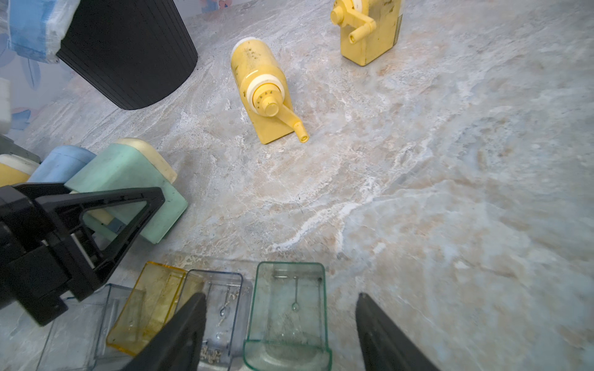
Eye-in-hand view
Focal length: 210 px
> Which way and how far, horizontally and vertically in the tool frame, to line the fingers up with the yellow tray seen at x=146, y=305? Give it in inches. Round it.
Left 5 in, down 4 in
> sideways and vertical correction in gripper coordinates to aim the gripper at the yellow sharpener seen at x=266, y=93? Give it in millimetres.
Left 17 mm, up 74 mm
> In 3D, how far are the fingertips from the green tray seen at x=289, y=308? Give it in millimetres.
81 mm
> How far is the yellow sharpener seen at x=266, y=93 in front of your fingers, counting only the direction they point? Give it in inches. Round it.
5 in
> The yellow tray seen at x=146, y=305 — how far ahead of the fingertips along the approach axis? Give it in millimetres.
62 mm
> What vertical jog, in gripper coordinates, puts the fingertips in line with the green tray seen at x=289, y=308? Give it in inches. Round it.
Down 3 in
